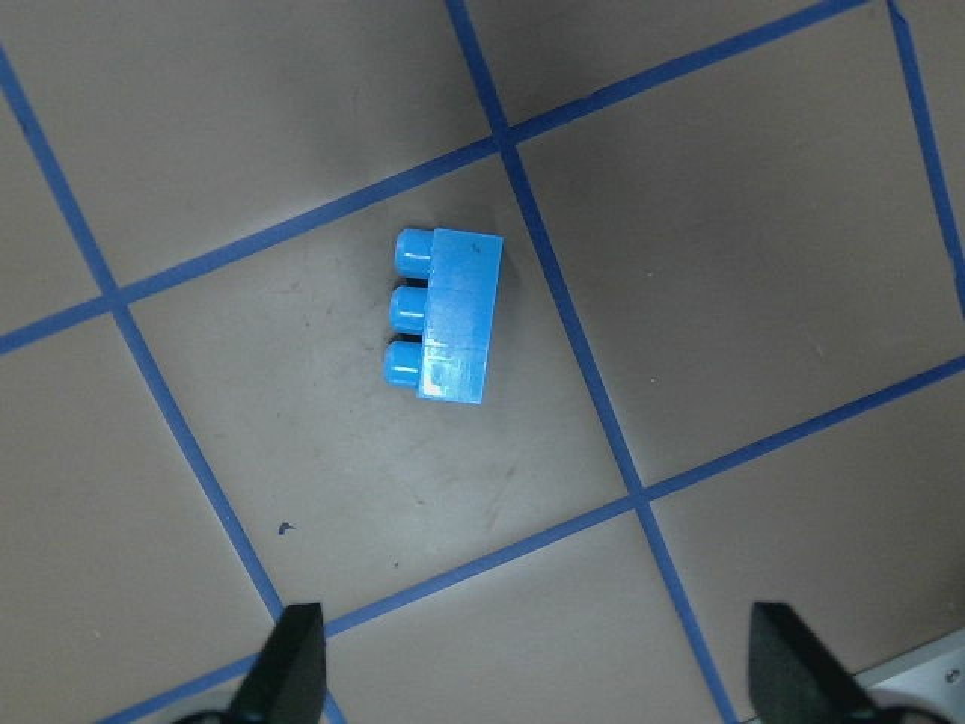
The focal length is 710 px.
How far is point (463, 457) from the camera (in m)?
0.46
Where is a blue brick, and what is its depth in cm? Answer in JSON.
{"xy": [448, 317], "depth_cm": 39.8}
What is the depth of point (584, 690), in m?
0.50
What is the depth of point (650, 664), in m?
0.50
